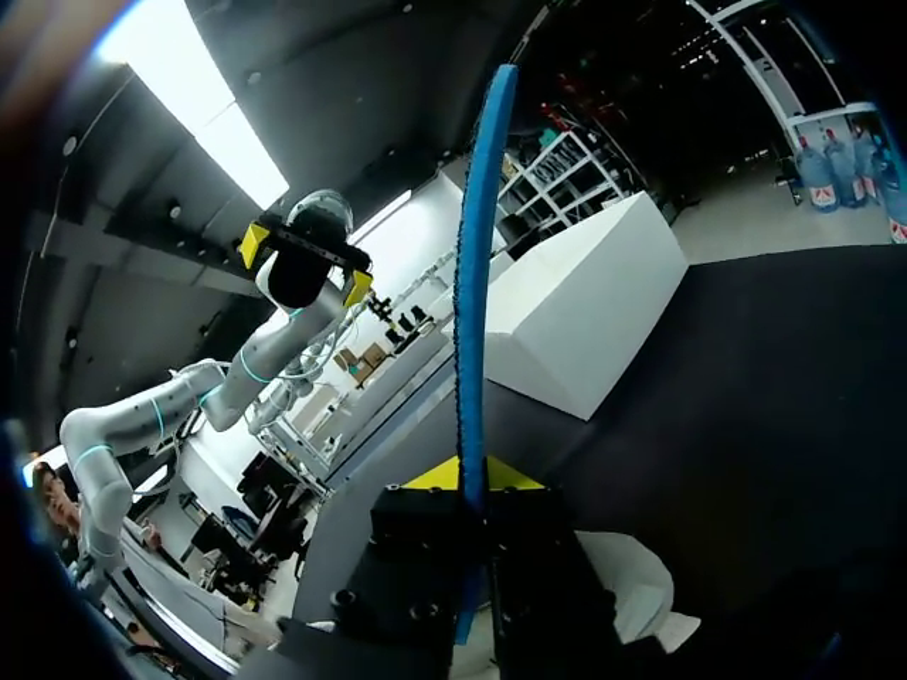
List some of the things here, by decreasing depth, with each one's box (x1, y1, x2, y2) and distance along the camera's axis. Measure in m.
1. cardboard box: [361, 343, 387, 368]; 4.246 m
2. cardboard box: [350, 360, 374, 385]; 4.161 m
3. white metal shelf: [499, 130, 625, 230]; 2.625 m
4. black computer monitor: [238, 452, 299, 499]; 1.610 m
5. white box: [485, 193, 687, 419]; 0.294 m

